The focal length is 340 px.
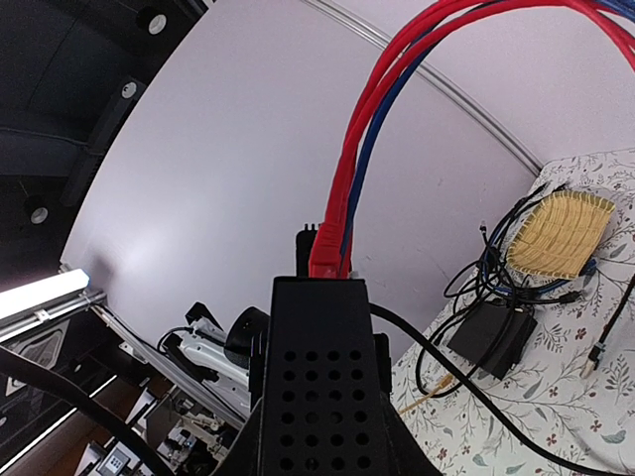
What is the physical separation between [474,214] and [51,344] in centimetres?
424.3

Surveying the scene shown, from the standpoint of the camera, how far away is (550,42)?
14.27 inches

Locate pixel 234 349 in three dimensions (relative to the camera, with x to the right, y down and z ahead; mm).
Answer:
(-80, 107, 302)

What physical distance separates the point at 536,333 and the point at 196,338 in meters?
0.476

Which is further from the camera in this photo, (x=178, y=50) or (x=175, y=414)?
(x=175, y=414)

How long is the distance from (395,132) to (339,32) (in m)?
0.289

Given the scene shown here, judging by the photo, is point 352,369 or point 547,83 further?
point 547,83

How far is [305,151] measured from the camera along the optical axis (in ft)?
2.503

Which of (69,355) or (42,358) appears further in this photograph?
(69,355)

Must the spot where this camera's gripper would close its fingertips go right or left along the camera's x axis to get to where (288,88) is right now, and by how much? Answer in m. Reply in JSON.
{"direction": "left", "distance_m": 0.075}

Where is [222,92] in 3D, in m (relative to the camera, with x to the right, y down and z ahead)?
(-0.236, -0.351, 0.755)

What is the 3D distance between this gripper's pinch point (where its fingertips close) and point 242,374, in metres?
0.324

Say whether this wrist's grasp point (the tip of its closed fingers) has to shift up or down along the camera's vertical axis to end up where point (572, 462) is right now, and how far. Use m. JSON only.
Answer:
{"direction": "down", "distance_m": 0.167}

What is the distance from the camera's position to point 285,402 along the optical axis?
0.066 metres

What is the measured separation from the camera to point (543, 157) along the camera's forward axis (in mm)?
672

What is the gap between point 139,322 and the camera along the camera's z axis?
0.841 m

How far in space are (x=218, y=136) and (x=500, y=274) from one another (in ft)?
2.258

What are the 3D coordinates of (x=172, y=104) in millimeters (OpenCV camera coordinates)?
(-375, -335, 762)

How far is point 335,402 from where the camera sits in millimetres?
66

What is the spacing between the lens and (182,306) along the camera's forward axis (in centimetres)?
82.2

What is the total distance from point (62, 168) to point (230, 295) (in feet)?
8.006

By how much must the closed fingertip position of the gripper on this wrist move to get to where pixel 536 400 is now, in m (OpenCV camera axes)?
(0.260, 0.145, 0.223)

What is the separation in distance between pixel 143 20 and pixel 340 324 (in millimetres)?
2390

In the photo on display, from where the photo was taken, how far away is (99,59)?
2.291 metres

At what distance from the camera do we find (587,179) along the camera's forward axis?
1.562 feet

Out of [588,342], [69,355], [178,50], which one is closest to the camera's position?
[588,342]

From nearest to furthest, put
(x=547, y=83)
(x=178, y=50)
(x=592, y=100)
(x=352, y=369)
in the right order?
(x=352, y=369) < (x=592, y=100) < (x=547, y=83) < (x=178, y=50)
